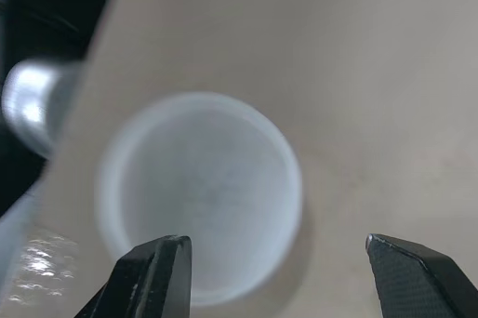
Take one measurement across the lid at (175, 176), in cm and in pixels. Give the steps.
Real span ~ 6.8 cm
Edges: (115, 138), (288, 248)
Span in pixels = sqrt((288 - 115)**2 + (248 - 138)**2) = 205 px
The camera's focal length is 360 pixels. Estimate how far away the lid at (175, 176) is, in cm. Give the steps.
Distance from the camera = focal length * real span / span in pixels = 360 * 6.8 / 205 = 11.9 cm
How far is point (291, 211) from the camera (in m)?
0.12
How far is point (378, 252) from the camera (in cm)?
10.0
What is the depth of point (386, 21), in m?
0.12
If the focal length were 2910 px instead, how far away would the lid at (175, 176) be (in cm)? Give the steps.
Distance from the camera = focal length * real span / span in pixels = 2910 * 6.8 / 205 = 96.5 cm
